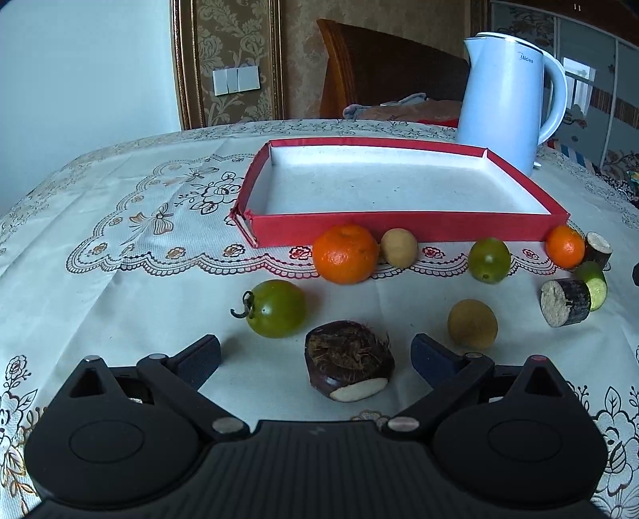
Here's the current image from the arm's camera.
1. Edge to edge, how wide is the big orange? Round it.
4 centimetres
2. Edge to edge, how wide is the dark brown fruit? Round it.
4 centimetres
3. For this image, determine the depth of the red tray. Round it.
22 centimetres
4. Depth to the bench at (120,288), please. Round it.
20 centimetres
5. Work out which of the big orange and the dark brown fruit is closer to the camera.
The dark brown fruit
